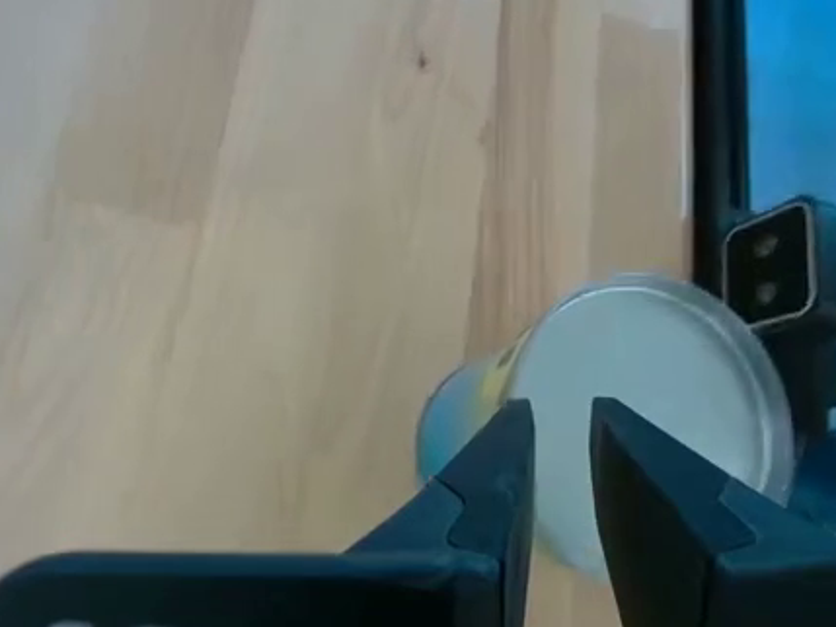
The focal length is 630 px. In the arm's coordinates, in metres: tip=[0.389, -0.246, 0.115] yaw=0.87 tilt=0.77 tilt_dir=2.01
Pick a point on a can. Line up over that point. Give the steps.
Can: pixel (640, 341)
Spot straight below the gripper: (400, 481)
Gap right in the picture ≈ 0.027 m
Gap up in the picture ≈ 0.021 m
Picture right, in the arm's axes = (cos(yaw), sin(yaw)) = (cos(0.87), sin(0.87)) = (0.645, 0.764)
Picture up, in the arm's axes = (-sin(yaw), cos(yaw)) = (-0.764, 0.645)
Move = gap right · picture right + gap up · picture up = 0.027 · (0.645, 0.764) + 0.021 · (-0.764, 0.645) = (0.001, 0.034) m
New position = tip + move = (0.389, -0.246) + (0.001, 0.034) = (0.390, -0.212) m
Length of the move = √(0.001² + 0.034²) = 0.034 m
Already lined up (within 0.02 m)? 0.034 ≥ 0.02, so no
